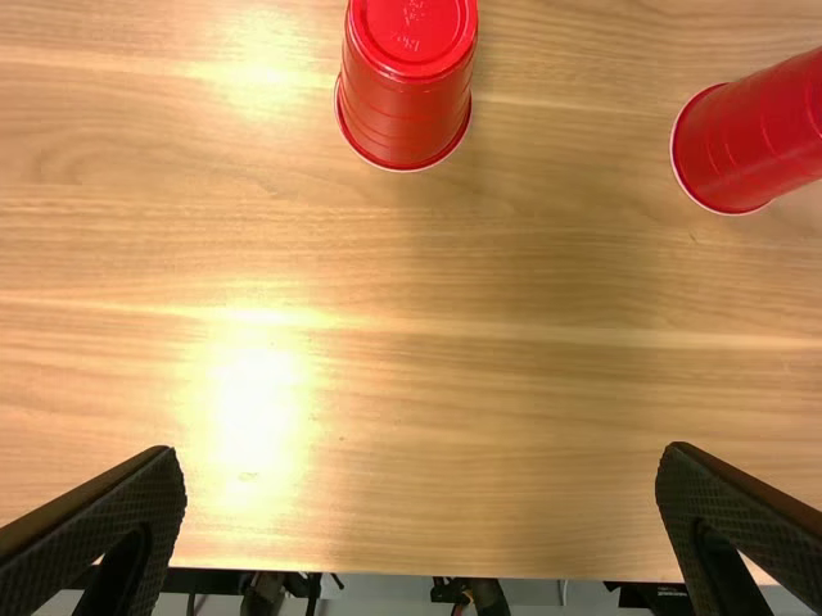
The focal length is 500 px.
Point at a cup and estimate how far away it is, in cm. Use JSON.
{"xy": [746, 137], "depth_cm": 30.3}
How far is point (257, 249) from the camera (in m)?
0.343
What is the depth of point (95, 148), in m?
0.333
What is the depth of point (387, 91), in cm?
25.2
